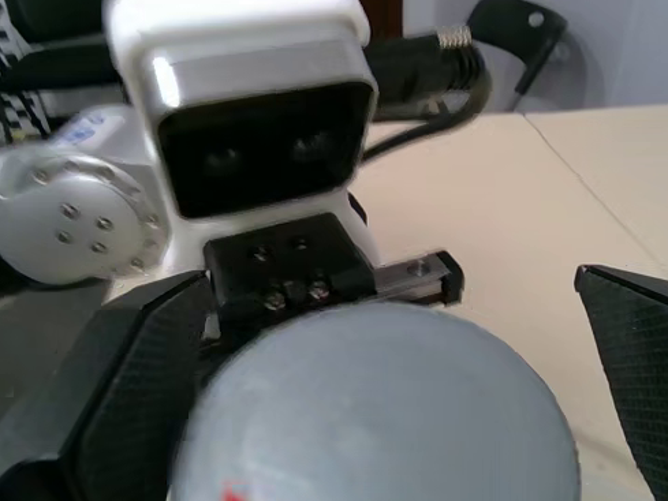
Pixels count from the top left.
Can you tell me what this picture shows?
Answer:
A close-up of white and black robot hardware over a pale tabletop, with a rounded light grey object between dark gripper fingers.
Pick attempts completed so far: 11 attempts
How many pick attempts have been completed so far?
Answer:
11 pick attempts have been completed so far.
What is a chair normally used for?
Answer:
It is used for sitting on.
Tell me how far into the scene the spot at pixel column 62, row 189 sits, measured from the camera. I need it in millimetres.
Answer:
199 millimeters.
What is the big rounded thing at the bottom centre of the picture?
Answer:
It is a smooth, light grey object with a rounded top, possibly a lid or cap.
